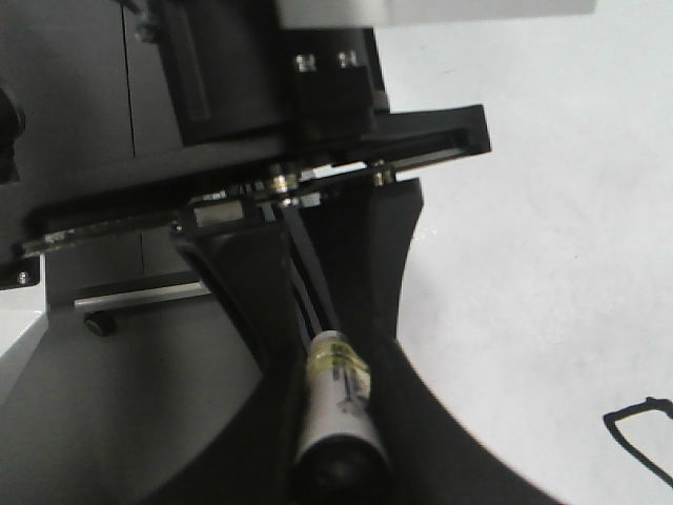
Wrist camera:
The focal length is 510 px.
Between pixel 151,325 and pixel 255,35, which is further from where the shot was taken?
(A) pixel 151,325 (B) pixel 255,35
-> A
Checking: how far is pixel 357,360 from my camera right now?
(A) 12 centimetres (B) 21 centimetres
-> A
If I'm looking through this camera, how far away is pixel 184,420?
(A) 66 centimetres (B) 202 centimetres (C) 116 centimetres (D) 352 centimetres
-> C
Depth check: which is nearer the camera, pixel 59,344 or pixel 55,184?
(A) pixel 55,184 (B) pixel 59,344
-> A
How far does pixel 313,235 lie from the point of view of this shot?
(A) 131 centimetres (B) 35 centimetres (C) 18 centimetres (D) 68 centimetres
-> C
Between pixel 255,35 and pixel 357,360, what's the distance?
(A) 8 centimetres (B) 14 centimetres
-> A
